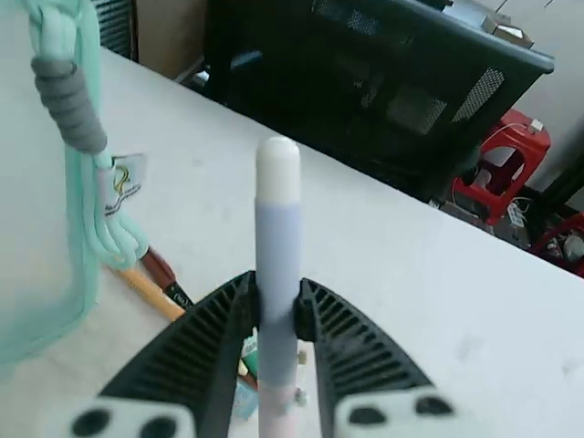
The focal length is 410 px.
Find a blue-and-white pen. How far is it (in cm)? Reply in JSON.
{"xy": [278, 154], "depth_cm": 11.9}
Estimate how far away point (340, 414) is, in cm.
7.6
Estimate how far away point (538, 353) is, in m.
0.47
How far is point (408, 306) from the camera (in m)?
0.45
